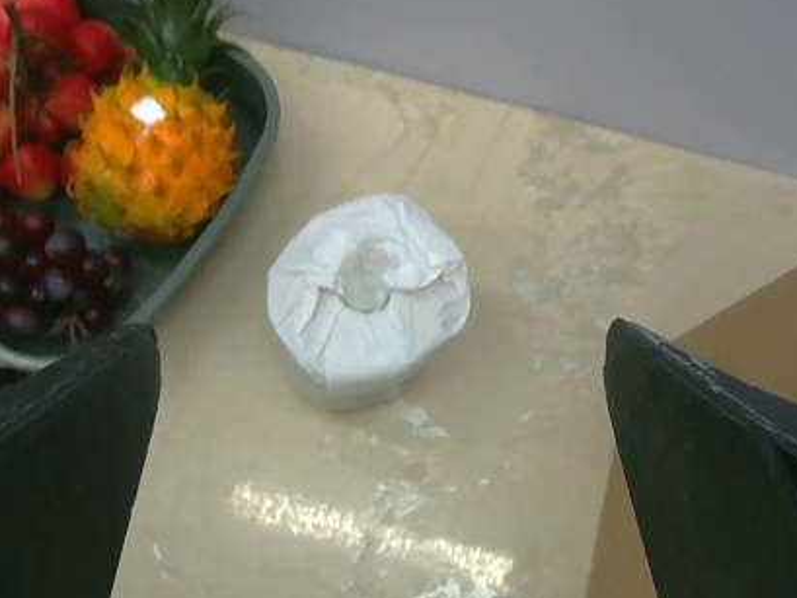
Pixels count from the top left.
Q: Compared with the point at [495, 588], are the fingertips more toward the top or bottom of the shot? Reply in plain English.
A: The fingertips are closer to the top edge than the point at [495, 588].
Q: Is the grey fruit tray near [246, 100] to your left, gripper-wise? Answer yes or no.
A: yes
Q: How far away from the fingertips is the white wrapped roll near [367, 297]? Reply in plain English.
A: Estimated at 27.0 cm.
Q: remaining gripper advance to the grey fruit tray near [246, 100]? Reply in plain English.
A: 34.6 cm in the pointing direction.
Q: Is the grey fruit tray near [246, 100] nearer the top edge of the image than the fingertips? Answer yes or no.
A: Yes.
